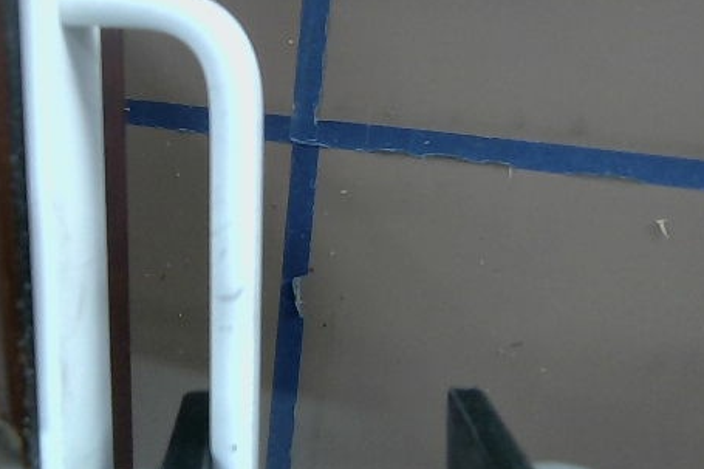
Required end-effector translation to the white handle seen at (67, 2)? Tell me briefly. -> 1.9 in left, 3.5 in up and 1.3 in back to get there.
